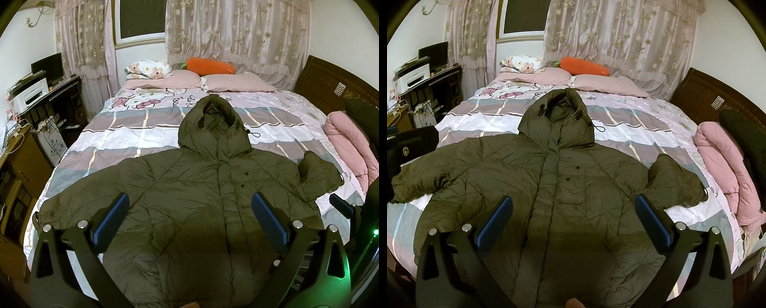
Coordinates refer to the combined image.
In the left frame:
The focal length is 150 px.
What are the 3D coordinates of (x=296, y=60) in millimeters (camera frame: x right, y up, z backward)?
(1252, 1087, -1129)

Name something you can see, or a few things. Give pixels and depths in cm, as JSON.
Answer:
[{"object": "jacket", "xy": [190, 214], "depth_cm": 34.8}]

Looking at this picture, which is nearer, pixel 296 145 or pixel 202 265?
pixel 202 265

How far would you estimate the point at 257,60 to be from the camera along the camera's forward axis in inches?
47.89

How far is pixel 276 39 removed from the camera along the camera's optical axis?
39.85 inches

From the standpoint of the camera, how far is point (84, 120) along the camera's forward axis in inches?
57.79

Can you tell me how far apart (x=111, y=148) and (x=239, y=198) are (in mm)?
508

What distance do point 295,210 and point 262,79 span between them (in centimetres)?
149.8

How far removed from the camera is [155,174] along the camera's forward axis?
42.1 centimetres

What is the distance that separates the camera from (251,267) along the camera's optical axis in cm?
22.3

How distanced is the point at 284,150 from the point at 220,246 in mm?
504

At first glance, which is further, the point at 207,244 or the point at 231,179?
the point at 231,179

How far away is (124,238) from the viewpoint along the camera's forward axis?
0.273 meters

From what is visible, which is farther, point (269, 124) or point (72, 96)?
point (72, 96)

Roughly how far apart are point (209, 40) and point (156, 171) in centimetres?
136.5

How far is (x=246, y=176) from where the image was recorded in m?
0.443

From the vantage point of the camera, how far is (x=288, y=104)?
95.7 cm

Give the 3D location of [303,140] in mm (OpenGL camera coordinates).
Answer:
(613, 69, -618)
